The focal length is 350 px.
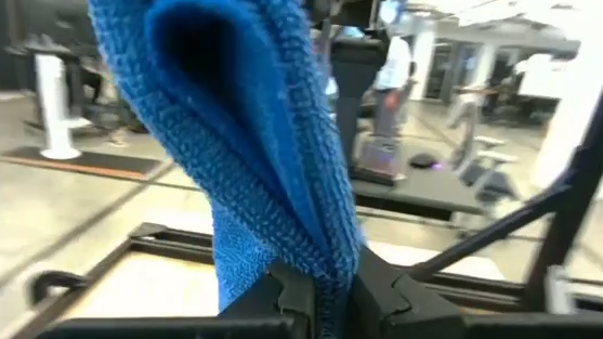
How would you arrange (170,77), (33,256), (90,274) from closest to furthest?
1. (170,77)
2. (90,274)
3. (33,256)

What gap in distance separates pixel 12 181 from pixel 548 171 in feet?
16.592

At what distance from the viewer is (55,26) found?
3.535m

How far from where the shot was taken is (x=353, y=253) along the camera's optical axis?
0.081 m

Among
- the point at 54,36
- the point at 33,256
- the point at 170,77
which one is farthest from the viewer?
the point at 54,36

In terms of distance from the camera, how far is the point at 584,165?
1.666ft

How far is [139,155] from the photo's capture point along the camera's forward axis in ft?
11.388

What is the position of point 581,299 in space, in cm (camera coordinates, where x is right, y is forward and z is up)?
(48.9, 61.4, -22.7)

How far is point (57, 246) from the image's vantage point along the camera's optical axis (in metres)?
2.004

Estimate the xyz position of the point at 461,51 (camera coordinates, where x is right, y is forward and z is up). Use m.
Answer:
(1.741, 3.910, 1.282)

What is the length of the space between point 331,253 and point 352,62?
491mm

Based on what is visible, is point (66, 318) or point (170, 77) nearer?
point (170, 77)

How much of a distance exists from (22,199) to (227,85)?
10.268 ft

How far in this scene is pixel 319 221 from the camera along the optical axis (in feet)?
0.259

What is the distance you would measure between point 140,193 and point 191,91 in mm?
3030

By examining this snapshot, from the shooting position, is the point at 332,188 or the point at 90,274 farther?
the point at 90,274

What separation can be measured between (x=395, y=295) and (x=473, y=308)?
2.105 feet

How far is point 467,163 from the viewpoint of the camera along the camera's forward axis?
270.0 cm

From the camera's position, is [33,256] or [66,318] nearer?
[66,318]

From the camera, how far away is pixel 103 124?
12.225 feet

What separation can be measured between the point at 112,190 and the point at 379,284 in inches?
123.94

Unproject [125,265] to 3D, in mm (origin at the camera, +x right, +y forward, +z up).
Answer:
(-309, 595, -169)

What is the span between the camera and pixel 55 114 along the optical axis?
3131 millimetres
